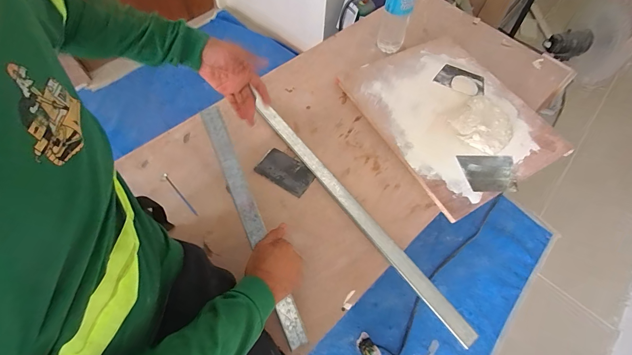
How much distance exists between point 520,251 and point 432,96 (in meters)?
0.938

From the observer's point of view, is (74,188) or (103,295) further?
(103,295)

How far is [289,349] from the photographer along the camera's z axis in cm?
54.2

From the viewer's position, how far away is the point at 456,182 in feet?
2.324

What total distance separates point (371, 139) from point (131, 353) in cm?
62.9

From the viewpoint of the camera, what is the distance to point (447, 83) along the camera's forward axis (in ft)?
2.820

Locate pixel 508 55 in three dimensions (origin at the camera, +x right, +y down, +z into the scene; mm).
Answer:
(597, -379, 945)

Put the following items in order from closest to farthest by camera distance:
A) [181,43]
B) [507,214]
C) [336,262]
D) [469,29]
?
[181,43]
[336,262]
[469,29]
[507,214]

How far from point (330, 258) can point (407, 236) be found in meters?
0.184

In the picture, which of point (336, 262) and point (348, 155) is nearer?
point (336, 262)

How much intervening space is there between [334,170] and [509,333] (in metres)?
1.047

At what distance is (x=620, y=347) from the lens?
1.176 m

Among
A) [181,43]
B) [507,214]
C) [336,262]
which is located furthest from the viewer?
[507,214]

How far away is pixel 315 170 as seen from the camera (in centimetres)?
72.8

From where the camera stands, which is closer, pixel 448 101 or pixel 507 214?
pixel 448 101

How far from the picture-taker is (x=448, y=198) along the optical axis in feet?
2.274

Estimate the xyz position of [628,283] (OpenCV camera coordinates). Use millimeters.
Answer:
(1351, 457, 1316)

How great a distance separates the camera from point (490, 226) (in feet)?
4.531

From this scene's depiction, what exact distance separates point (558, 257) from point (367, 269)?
140.4 centimetres

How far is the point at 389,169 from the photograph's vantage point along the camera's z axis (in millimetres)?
738

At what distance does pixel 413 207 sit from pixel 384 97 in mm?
316

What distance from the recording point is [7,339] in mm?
213

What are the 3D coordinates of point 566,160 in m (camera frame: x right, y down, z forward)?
(1.394, -0.093, 1.696)
